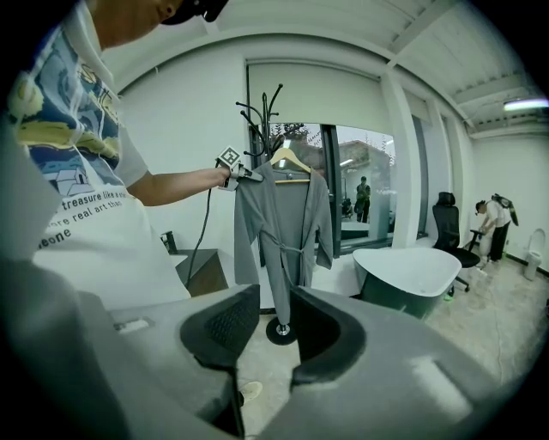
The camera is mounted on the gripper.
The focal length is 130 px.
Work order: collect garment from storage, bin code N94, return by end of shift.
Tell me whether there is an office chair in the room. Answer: Yes, there is a black office chair on the right side of the room.
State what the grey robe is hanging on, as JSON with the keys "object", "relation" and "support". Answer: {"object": "grey robe", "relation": "on", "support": "hanger"}
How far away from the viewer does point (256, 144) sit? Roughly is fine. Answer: Point (256, 144) sits about 103 cm away.
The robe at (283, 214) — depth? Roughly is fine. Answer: Close to 59 cm.
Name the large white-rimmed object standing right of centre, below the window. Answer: A bathtub
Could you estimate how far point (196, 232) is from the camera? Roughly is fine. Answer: I'd say 93 cm.
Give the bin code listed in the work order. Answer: The bin code listed is N94.
